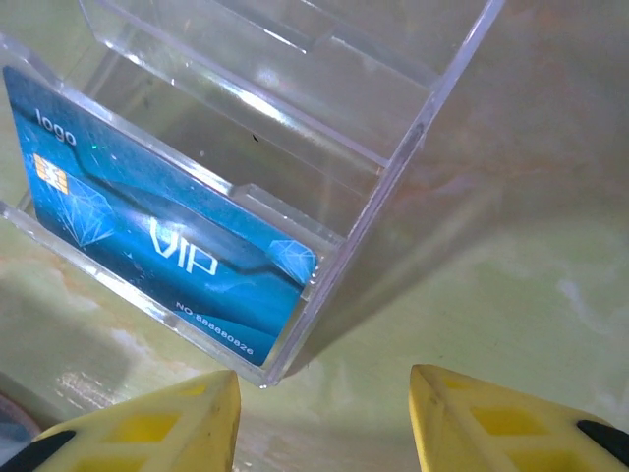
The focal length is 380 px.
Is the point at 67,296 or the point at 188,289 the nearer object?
the point at 188,289

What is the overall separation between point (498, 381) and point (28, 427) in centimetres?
15.3

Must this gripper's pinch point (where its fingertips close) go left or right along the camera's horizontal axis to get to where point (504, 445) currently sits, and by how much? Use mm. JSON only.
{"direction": "right", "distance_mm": 27}

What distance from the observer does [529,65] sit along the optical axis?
12.5 centimetres

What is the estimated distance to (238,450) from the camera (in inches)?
4.84

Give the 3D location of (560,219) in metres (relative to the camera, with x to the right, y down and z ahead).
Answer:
(0.078, -0.005, 0.121)

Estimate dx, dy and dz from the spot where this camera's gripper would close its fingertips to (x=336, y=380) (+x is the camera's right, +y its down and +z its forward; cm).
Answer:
(0.4, 0.9, 3.0)

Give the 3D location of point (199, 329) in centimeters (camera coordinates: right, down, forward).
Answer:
(-3.4, 2.7, 11.0)

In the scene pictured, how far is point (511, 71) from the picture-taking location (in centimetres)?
12.5

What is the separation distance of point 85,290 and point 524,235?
5.76 inches

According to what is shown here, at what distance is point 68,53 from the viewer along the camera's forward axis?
135mm

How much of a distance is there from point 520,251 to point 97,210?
12.5 centimetres

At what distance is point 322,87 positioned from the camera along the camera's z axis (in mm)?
128

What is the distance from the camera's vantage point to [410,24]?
0.13m

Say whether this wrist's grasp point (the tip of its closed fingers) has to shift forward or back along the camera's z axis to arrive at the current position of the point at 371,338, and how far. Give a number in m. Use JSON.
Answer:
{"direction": "forward", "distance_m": 0.030}

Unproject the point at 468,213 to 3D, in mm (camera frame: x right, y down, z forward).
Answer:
(49, -7, 123)

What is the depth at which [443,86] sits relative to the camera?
0.412 feet

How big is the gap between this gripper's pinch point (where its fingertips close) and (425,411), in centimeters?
2.4

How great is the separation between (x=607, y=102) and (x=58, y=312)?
19.5 cm

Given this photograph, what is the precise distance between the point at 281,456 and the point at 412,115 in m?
0.12

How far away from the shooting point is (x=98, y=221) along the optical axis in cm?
10.3

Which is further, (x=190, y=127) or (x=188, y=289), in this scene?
(x=190, y=127)

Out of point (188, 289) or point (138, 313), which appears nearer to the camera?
point (188, 289)

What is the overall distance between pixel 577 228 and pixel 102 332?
0.16 meters

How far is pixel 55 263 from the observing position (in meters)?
0.13
